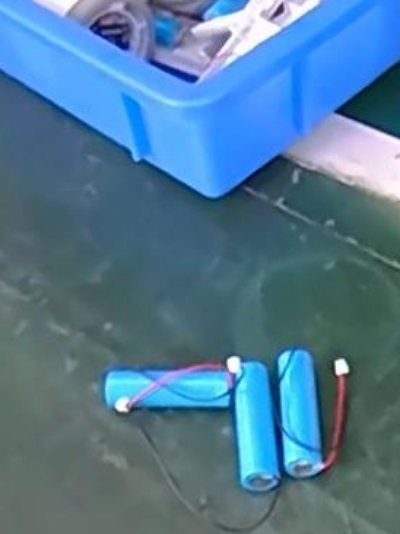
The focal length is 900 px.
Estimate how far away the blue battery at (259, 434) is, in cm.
34.0
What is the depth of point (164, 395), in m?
0.346
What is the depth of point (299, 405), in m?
0.337
